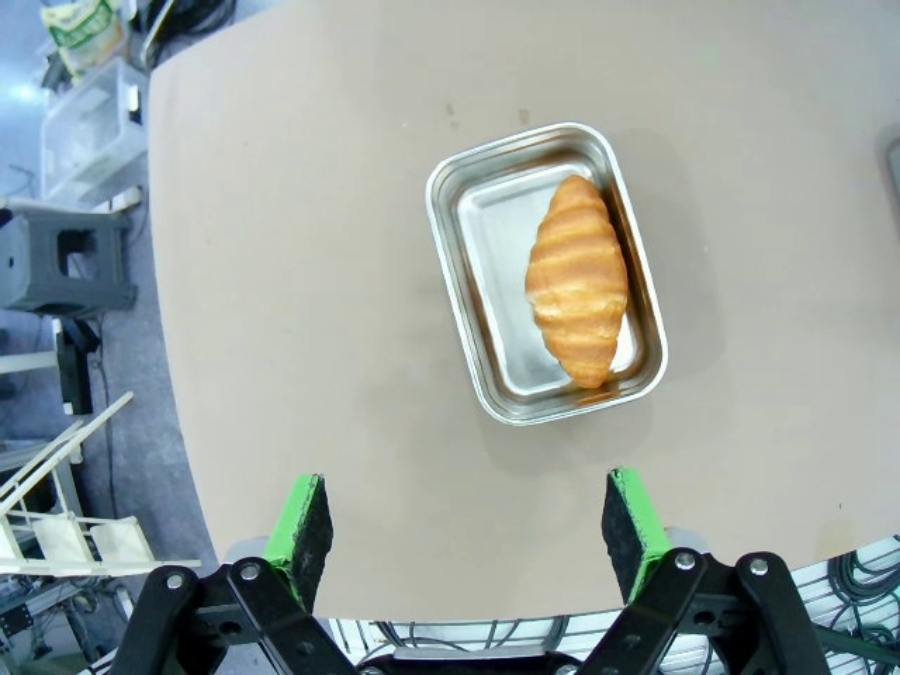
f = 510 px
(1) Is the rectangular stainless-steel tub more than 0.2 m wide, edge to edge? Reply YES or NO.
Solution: NO
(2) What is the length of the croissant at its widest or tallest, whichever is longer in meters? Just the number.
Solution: 0.147
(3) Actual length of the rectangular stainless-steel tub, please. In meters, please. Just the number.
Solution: 0.190
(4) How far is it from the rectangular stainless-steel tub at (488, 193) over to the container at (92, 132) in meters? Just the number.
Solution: 1.933
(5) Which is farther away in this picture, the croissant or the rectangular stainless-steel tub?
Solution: rectangular stainless-steel tub
